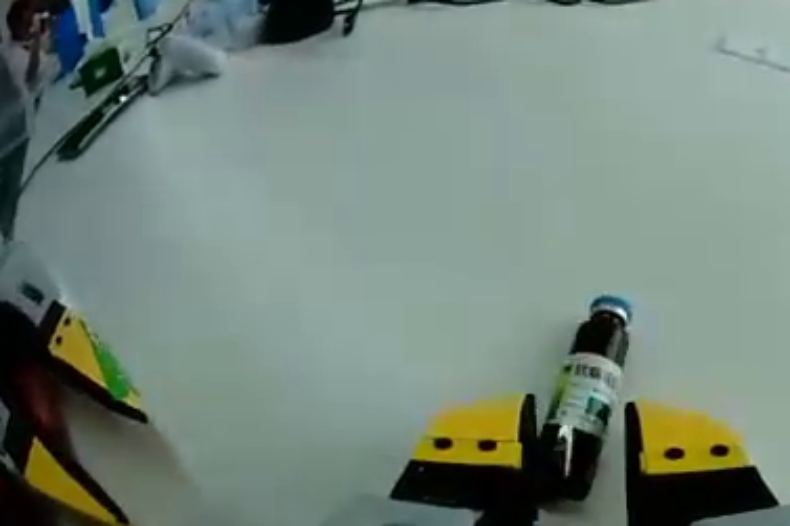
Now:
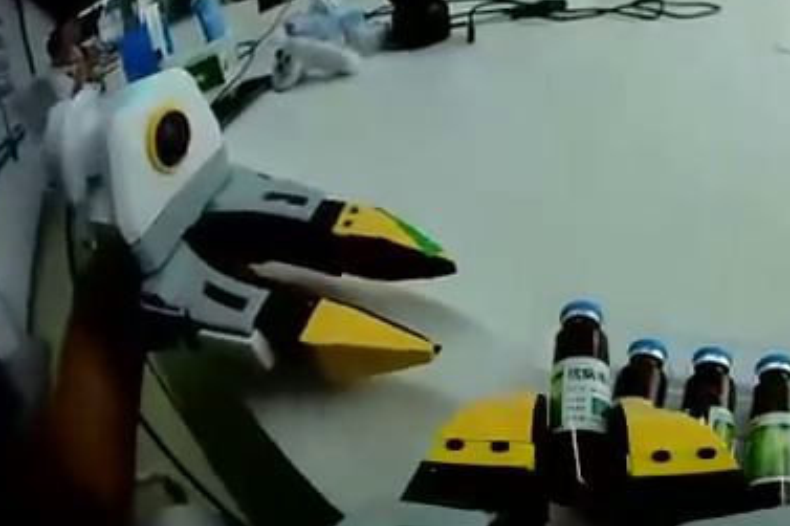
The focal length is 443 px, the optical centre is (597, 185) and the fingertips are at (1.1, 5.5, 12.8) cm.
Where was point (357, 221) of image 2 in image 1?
[65, 338]
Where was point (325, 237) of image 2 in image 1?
[47, 352]
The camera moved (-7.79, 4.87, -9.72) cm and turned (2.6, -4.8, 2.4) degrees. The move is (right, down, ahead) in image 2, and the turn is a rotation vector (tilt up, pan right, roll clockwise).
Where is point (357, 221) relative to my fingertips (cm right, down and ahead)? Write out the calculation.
Same point in image 1: (65, 338)
Lens distortion: too large to triangulate
Estimated depth: about 16.8 cm
Right of the camera: about -10.2 cm
Down from the camera: about 1.5 cm
From the fingertips = (right, down, depth) - fingertips = (-10.2, 1.5, 16.8) - (1.1, 5.5, 12.8) = (-11.3, -4.0, 4.0) cm
Would closing now pinch that exact spot? no
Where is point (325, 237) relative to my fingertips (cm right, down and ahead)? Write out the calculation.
Same point in image 1: (47, 352)
Lens distortion: too large to triangulate
Estimated depth: about 16.0 cm
Right of the camera: about -11.4 cm
Down from the camera: about 2.2 cm
From the fingertips = (right, down, depth) - fingertips = (-11.4, 2.2, 16.0) - (1.1, 5.5, 12.8) = (-12.5, -3.3, 3.2) cm
Would closing now pinch that exact spot? no
